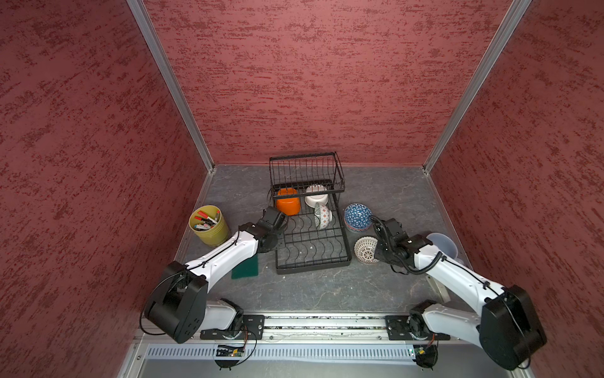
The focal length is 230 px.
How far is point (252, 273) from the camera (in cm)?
86.2
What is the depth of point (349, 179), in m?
1.195
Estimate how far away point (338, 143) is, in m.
1.155
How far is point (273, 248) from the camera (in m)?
0.788
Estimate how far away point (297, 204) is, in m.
0.998
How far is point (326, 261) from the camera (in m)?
0.896
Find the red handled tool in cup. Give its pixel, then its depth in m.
(207, 222), 0.906 m
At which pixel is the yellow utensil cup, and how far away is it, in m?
(208, 221), 0.902 m
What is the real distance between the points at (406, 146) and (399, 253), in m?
0.733
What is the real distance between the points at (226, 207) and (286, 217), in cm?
45.8
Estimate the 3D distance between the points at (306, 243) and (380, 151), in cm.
62.8
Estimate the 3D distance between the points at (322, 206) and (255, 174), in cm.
45.9
